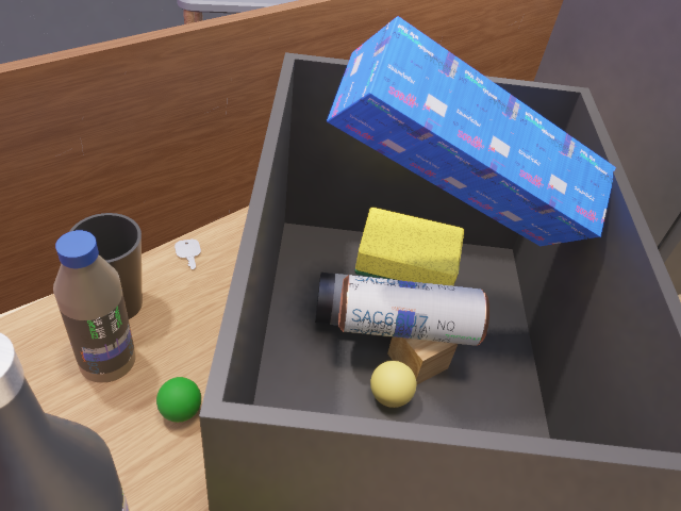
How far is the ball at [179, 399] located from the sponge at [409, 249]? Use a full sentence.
Measured point to point, the ball at [179, 399] and the sponge at [409, 249] are 258 mm apart.
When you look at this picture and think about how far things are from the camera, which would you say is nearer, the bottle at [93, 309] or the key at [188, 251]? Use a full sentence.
Between the bottle at [93, 309] and the key at [188, 251], the one closer to the camera is the bottle.
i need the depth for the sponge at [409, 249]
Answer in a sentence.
The distance from the camera to the sponge at [409, 249] comes out to 619 mm.
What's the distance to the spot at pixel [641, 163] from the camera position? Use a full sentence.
From the lens, the spot at pixel [641, 163] is about 683 mm away.
